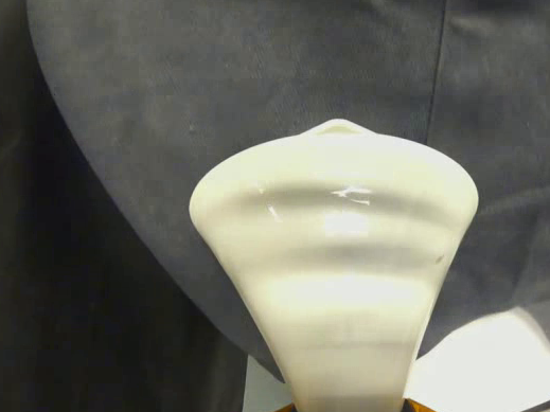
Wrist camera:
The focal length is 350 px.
Q: camera to the spot at (275, 133) distance pls
A: 11.4 cm
Q: Estimate the distance between the camera and the spot at (250, 75).
A: 10.4 cm
Q: what is distance of the spot at (371, 61) to the camera
A: 9.5 cm
